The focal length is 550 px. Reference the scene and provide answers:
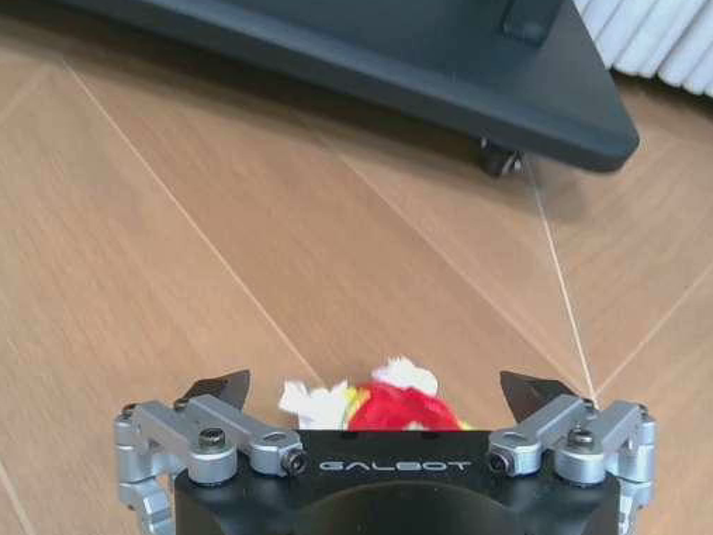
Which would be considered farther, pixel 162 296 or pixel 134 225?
pixel 134 225

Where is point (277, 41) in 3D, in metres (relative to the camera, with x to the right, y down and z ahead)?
(-0.052, -0.150, 0.361)

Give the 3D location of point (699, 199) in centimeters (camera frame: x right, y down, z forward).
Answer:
(35.8, -7.1, 57.4)

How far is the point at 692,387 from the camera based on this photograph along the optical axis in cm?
37.9

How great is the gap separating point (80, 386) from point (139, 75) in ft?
0.895

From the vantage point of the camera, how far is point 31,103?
0.368 meters

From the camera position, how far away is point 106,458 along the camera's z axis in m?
0.237

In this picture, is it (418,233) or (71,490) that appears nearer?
(71,490)

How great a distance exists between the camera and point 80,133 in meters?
0.364

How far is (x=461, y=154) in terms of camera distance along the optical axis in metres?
0.489

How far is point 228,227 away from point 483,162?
0.818ft

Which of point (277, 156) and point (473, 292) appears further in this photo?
point (277, 156)

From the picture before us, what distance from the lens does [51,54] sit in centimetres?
41.0

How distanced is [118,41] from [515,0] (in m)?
0.331

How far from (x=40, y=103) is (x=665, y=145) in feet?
2.092

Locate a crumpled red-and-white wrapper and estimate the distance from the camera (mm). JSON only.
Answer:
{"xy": [390, 407], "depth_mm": 245}

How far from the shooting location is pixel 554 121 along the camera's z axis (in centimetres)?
39.0

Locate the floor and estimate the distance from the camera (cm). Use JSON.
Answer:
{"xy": [117, 240], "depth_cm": 31.5}

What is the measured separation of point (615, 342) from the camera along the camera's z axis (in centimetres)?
38.5
